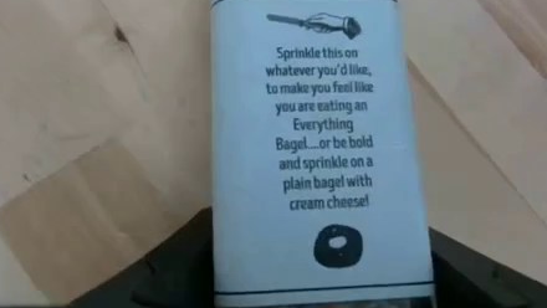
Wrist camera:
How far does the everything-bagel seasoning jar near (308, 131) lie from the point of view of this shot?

About 78 mm

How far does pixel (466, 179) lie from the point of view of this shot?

About 138 mm

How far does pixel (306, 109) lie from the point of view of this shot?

About 79 mm

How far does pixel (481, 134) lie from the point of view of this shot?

About 144 mm

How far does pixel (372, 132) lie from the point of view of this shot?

About 79 mm

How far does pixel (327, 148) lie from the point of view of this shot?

About 78 mm

